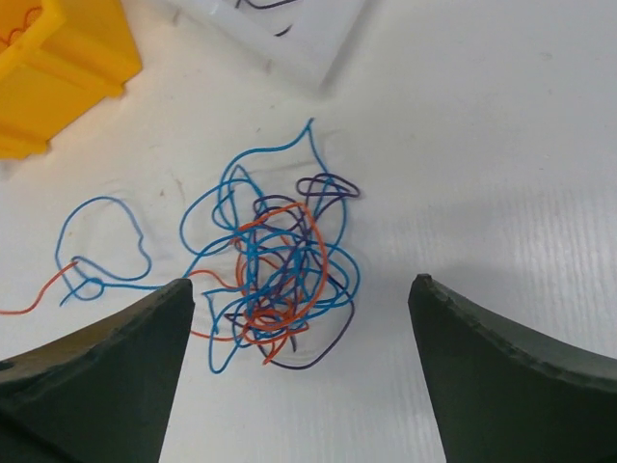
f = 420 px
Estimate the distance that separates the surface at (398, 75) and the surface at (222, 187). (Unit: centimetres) ~13 cm
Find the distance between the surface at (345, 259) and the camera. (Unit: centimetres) ~24 cm
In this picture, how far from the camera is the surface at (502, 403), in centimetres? ~8 cm
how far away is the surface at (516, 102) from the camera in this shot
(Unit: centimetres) ~21 cm
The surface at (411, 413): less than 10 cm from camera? nope
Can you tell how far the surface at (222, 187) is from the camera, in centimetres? ~28 cm
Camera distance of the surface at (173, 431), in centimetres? ~28 cm
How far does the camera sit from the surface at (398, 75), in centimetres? ~24 cm
